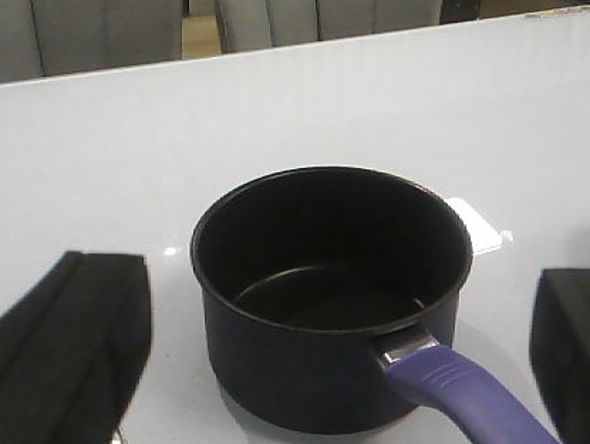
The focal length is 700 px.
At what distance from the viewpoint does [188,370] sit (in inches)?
18.17

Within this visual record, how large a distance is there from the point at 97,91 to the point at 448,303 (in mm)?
574

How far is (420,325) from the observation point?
37.1 cm

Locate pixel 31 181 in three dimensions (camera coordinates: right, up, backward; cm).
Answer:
(-23.8, 3.8, -65.7)

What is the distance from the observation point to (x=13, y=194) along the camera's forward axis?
2.096 feet

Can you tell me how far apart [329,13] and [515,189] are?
874 mm

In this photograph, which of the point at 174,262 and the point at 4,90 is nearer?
the point at 174,262

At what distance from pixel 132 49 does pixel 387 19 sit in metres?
0.507

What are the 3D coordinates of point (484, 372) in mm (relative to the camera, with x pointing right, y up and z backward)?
(90, -71, -336)

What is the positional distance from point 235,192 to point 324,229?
0.079 metres

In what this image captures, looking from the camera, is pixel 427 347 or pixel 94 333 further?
pixel 427 347

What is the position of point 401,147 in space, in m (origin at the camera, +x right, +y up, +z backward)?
(0.109, 0.076, -0.703)

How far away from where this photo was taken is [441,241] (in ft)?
1.488

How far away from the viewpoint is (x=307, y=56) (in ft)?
3.001

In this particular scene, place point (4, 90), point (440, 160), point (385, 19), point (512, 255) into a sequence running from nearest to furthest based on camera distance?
point (512, 255), point (440, 160), point (4, 90), point (385, 19)

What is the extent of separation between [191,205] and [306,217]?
0.485ft

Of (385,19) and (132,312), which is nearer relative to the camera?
(132,312)

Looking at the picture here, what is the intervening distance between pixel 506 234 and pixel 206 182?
0.892ft

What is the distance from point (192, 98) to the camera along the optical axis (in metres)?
0.802

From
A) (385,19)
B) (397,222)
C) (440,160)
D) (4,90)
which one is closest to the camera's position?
(397,222)

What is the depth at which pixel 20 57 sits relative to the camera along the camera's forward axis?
126.6 cm

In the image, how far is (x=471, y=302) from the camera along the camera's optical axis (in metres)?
0.503

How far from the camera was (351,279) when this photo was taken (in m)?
0.522
